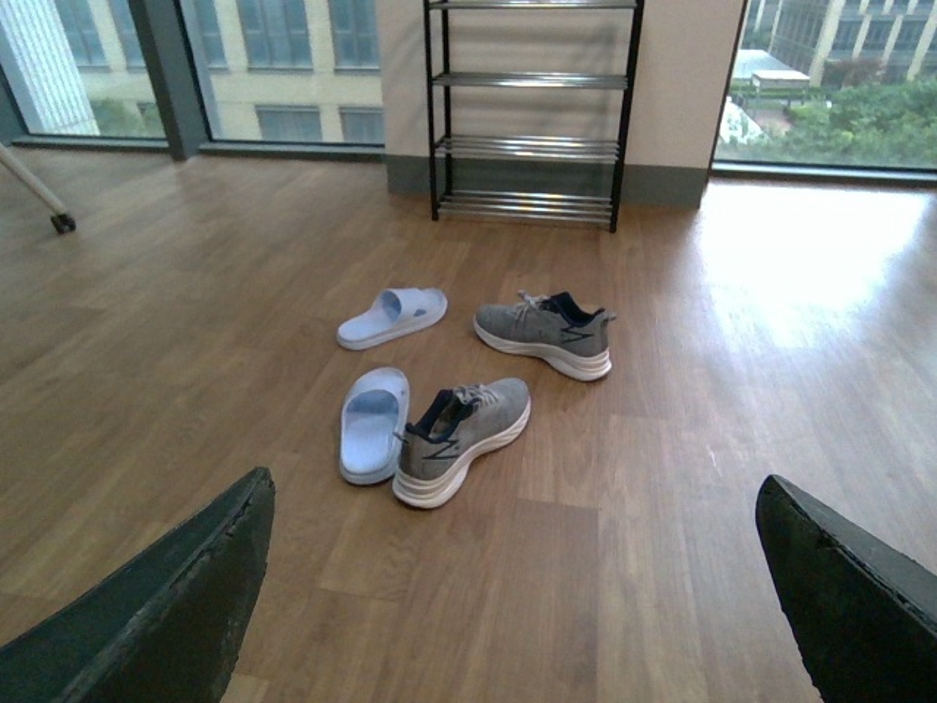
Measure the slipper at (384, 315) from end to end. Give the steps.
Actual size: about 22.9 cm
Opposite edges: (336, 332), (444, 295)
Size in pixels = sqrt((444 - 336)^2 + (332 - 295)^2) = 114 px
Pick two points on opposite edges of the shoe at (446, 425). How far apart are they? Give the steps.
Actual size: about 9.0 cm
Opposite edges: (430, 408), (476, 457)
Size in pixels = sqrt((476 - 430)^2 + (457 - 408)^2) = 67 px
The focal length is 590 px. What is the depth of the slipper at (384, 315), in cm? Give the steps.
Distance from the camera = focal length * actual size / size in pixels = 590 * 22.9 / 114 = 118.5 cm
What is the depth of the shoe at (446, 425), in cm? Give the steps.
Distance from the camera = focal length * actual size / size in pixels = 590 * 9.0 / 67 = 79.3 cm
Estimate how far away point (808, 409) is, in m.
0.91
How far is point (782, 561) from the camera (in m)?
0.09
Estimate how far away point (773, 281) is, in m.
1.29
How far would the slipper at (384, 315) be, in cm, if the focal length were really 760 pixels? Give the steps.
Distance from the camera = focal length * actual size / size in pixels = 760 * 22.9 / 114 = 152.7 cm
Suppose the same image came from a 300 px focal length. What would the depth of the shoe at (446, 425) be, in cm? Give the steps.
Distance from the camera = focal length * actual size / size in pixels = 300 * 9.0 / 67 = 40.3 cm
